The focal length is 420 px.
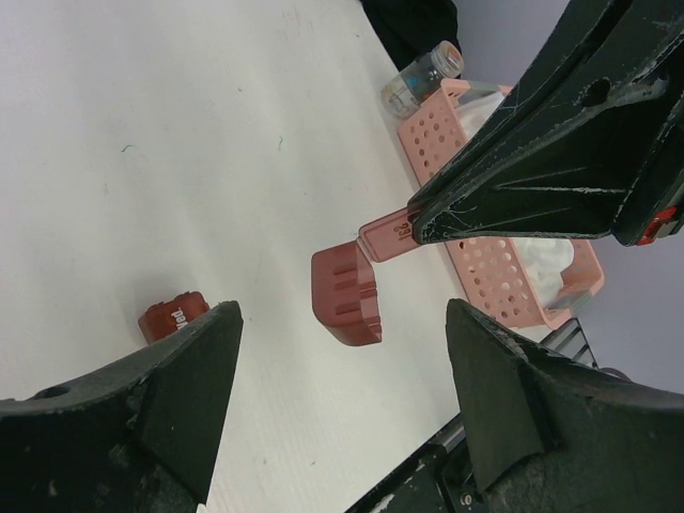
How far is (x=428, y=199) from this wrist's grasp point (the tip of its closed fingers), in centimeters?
5.8

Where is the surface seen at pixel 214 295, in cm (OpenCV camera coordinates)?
(-9.7, 2.9, 30.0)

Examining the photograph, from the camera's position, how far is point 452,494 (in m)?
0.366

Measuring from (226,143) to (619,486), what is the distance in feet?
1.135

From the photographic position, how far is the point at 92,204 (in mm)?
268

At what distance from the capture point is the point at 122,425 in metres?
0.070

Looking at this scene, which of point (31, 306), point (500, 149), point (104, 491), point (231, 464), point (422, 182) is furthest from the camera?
point (422, 182)

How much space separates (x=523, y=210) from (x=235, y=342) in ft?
0.404

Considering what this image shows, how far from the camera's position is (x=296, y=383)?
0.319 m

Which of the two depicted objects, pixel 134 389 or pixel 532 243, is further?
pixel 532 243

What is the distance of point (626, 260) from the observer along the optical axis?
0.585m

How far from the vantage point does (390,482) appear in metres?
0.343

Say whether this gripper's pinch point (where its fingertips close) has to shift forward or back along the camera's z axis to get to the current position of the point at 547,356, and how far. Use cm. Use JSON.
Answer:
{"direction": "back", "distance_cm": 5.5}

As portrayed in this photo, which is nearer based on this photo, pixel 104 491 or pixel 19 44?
pixel 104 491

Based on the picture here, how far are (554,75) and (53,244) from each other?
0.901 feet

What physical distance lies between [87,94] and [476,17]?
1.946 feet

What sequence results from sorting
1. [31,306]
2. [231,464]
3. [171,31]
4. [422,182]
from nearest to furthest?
[31,306] → [231,464] → [171,31] → [422,182]

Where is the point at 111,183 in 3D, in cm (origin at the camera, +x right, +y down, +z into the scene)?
(-16.0, -4.9, 28.0)

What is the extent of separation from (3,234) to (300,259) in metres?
0.200

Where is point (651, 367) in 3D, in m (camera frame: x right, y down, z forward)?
(0.436, 0.160, 0.594)

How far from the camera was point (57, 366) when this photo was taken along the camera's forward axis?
23.0cm

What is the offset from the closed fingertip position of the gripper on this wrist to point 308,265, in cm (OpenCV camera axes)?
(-3.3, -1.1, 21.3)

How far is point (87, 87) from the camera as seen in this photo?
0.289 metres

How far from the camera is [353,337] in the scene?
6.48 inches

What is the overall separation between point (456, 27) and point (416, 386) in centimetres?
53.4

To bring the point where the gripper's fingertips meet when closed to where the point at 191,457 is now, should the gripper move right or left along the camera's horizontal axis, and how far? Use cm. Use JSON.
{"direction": "left", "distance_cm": 3.6}
